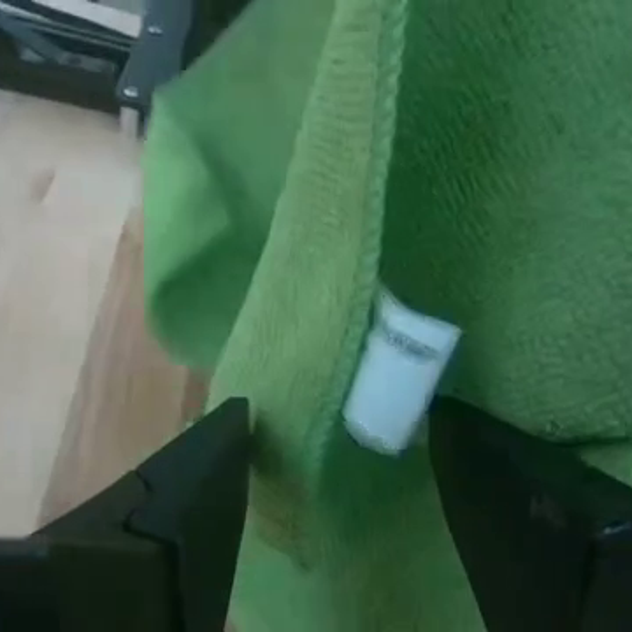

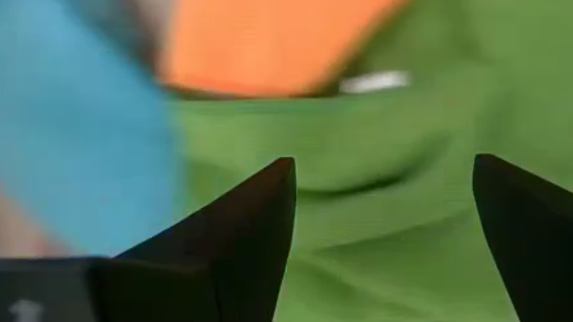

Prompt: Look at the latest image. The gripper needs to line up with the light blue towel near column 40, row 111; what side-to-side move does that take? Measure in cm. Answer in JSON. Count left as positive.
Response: {"left_cm": 15.4}

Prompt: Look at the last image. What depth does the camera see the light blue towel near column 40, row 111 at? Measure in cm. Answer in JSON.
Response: {"value_cm": 19.8}

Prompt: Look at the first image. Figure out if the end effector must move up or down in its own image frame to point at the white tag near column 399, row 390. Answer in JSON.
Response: {"value": "up"}

